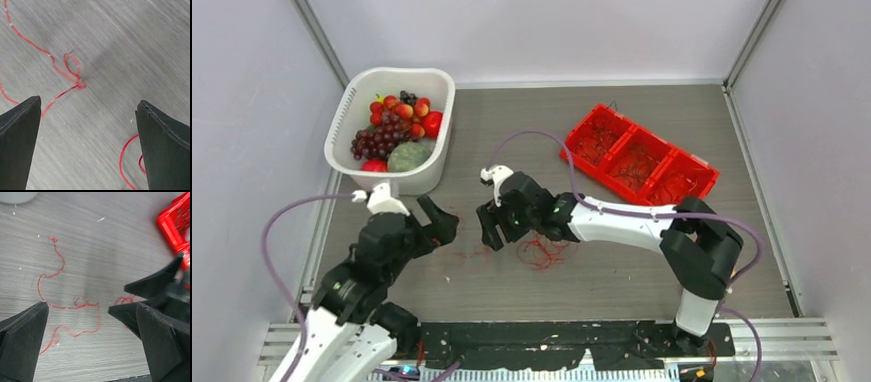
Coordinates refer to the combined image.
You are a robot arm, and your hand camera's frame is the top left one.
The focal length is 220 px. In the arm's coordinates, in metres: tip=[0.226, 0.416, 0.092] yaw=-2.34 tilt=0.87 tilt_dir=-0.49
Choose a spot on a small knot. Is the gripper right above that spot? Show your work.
Small knot: pixel (77, 82)
Going straight down, the gripper lands at: (111, 92)
Gap right in the picture ≈ -0.035 m
Gap up in the picture ≈ 0.009 m
Picture right, in the arm's axes = (cos(yaw), sin(yaw)) = (cos(-2.34), sin(-2.34)) = (-0.696, -0.718)
Picture up, in the arm's axes = (-sin(yaw), cos(yaw)) = (0.718, -0.696)
Move = gap right * picture right + gap up * picture up = -0.035 * (-0.696, -0.718) + 0.009 * (0.718, -0.696) = (0.031, 0.019) m
Target = tip + move = (0.226, 0.416) + (0.031, 0.019) = (0.257, 0.435) m
Distance to move = sqrt(0.031^2 + 0.019^2) = 0.036 m
Lined up (within 0.02 m)? 0.036 >= 0.02, so no
